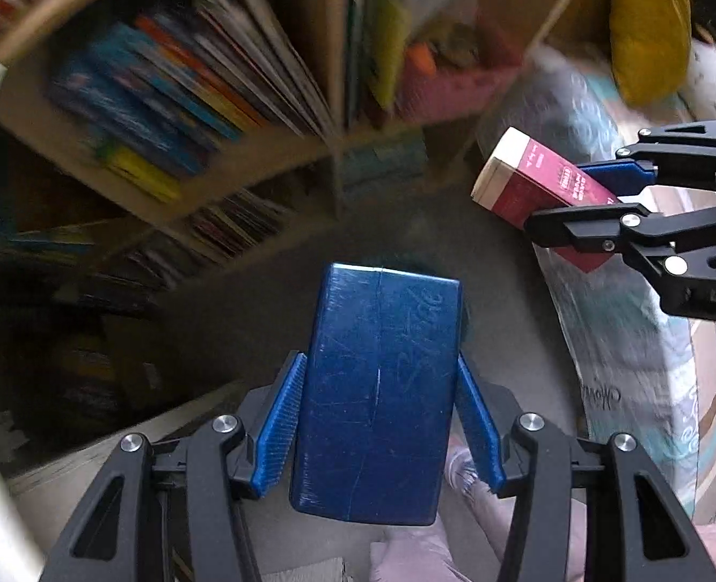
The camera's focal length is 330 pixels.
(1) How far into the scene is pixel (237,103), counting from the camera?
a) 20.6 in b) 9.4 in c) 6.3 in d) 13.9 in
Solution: d
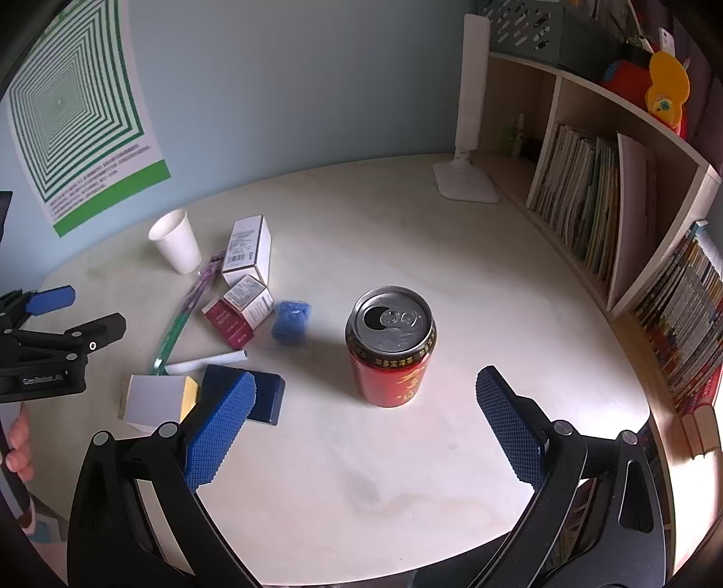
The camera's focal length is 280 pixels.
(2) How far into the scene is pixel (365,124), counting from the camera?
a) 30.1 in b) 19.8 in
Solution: b
